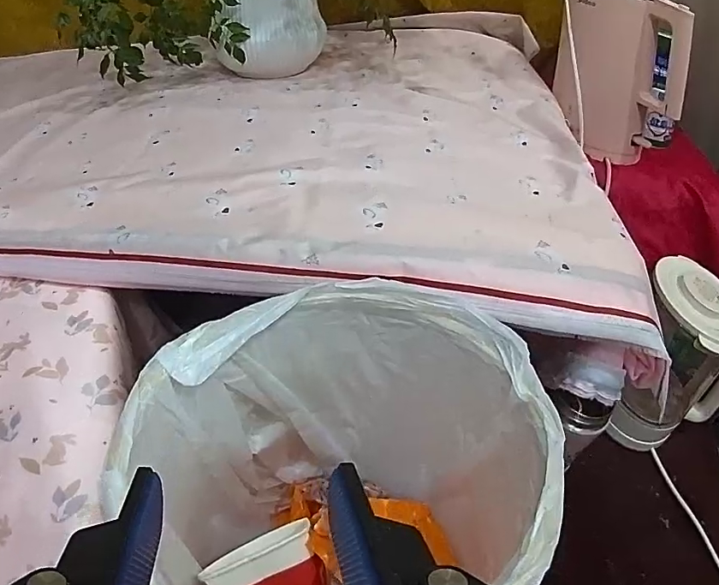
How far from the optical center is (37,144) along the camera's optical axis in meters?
0.546

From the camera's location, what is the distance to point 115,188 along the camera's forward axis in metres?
0.439

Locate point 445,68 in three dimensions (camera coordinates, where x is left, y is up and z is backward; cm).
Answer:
(-13.7, 32.4, -72.3)

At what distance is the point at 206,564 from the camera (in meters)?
0.357

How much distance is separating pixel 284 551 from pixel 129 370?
6.78 inches

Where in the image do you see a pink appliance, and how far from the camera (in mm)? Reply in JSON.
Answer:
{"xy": [632, 68], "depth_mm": 586}

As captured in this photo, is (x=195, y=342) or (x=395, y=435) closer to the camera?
(x=195, y=342)

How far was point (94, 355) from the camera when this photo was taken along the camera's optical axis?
33.3cm

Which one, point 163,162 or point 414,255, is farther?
point 163,162

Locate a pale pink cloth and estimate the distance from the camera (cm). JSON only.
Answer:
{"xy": [242, 180], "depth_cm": 44.8}

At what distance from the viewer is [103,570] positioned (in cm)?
7.3

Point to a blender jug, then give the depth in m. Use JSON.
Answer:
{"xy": [687, 351], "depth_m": 0.522}

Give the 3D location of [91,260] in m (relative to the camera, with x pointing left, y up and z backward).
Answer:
(0.206, 0.028, -0.376)

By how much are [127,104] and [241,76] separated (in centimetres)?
16.2

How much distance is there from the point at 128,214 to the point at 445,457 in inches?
12.53

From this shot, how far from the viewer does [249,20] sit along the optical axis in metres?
0.610

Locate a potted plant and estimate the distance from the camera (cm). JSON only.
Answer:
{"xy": [272, 21], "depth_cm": 61.9}

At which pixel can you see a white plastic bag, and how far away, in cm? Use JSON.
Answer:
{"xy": [525, 368], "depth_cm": 31.3}

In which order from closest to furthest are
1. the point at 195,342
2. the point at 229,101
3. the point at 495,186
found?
the point at 195,342, the point at 495,186, the point at 229,101

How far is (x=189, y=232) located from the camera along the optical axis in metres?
0.381

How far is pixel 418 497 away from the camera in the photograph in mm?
427

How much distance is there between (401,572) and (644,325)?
1.067 feet
